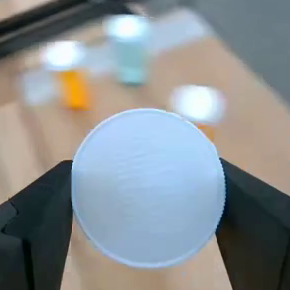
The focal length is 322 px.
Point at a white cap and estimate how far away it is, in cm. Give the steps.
Pixel: (147, 186)
Endpoints: (148, 108), (148, 267)
Apparent size = 267 − 108 = 159 px
Physical size ≈ 4.5 cm
Distance from the camera = focal length × physical size / apparent size = 322 × 4.5 / 159 = 9.1 cm
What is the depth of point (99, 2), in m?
0.584
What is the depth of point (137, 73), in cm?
28.7
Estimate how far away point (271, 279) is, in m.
0.066
